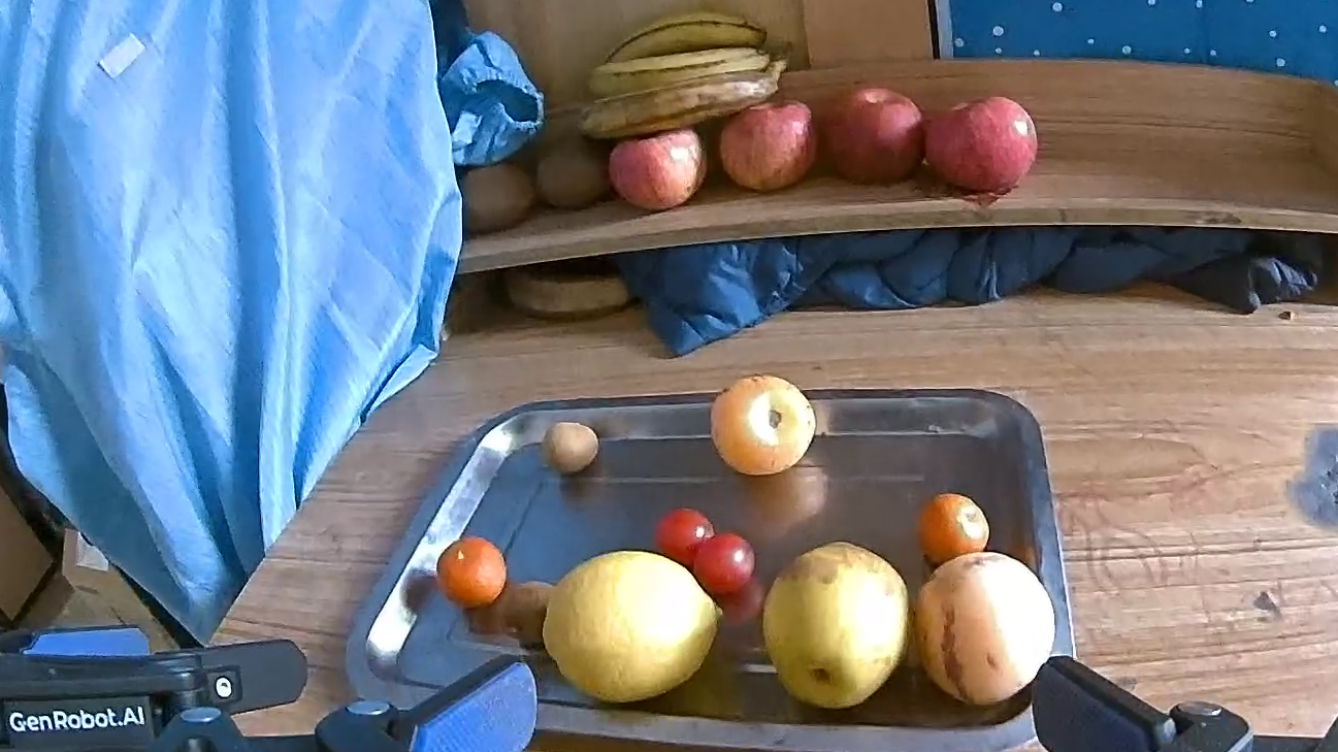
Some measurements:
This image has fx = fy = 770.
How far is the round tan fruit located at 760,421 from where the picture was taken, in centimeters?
34.9

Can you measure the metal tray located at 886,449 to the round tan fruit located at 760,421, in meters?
0.066

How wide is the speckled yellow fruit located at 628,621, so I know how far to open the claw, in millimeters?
58

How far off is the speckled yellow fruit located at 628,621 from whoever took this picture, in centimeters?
25.6

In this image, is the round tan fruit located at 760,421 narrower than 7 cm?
Yes

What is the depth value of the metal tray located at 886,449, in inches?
14.7

